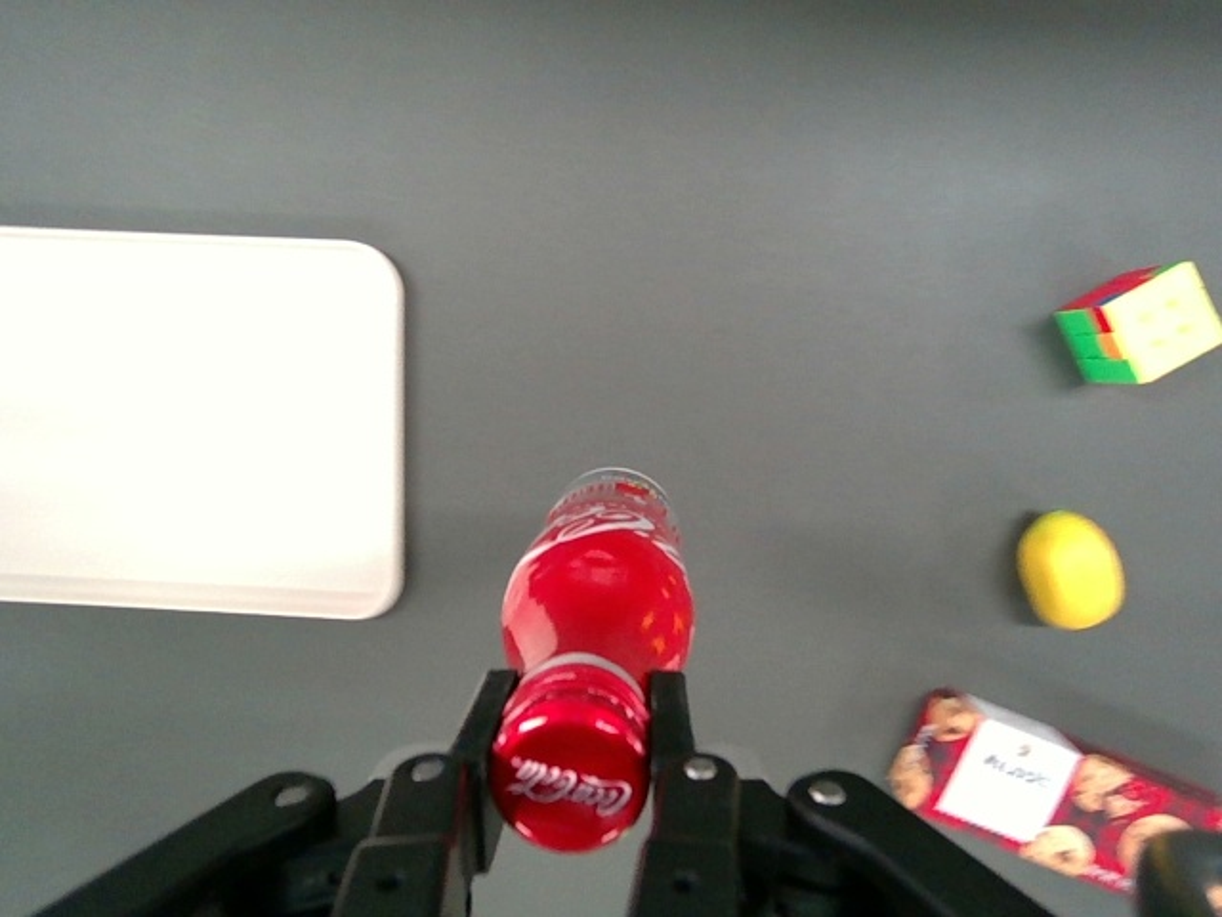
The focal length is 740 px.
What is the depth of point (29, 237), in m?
0.51
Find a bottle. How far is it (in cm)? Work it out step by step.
Position in the image: (594, 612)
Endpoints: (506, 656), (682, 665)
Apparent size = √((682 − 506)² + (665 − 656)²) = 176 px
True size ≈ 4.4 cm
Distance from the camera = focal length × true size ÷ apparent size = 740 × 4.4 ÷ 176 = 18.5 cm
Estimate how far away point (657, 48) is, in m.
0.49
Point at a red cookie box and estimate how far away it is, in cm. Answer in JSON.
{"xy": [1051, 784], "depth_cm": 51.0}
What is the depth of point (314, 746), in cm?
55.6
